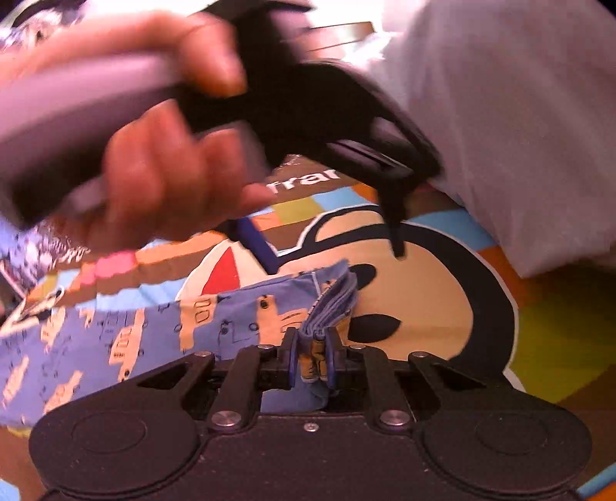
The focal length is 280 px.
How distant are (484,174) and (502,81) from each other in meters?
0.074

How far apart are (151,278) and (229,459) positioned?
15.33 inches

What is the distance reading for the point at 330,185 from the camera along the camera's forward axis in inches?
18.48

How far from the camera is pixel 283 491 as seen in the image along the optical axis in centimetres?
3.6

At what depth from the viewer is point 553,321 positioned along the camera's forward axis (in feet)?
0.517

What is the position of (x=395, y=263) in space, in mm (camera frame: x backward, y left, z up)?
(-268, -80, 2)

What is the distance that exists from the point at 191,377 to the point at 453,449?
6.8 centimetres

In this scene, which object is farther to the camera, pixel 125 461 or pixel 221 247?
pixel 221 247

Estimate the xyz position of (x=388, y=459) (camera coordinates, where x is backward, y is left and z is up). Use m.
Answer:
(-0.043, -0.014, -0.036)

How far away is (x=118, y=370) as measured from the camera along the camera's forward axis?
0.223 meters

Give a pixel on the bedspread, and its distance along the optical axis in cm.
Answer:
[431, 300], 21.8 cm

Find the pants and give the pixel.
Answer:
(161, 331)

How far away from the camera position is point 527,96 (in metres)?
0.104

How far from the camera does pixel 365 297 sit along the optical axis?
0.243 m

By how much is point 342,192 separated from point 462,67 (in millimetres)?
297

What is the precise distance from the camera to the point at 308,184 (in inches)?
19.67

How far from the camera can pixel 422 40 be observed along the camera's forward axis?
6.93 inches

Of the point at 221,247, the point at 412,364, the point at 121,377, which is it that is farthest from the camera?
the point at 221,247

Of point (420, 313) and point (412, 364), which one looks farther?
point (420, 313)
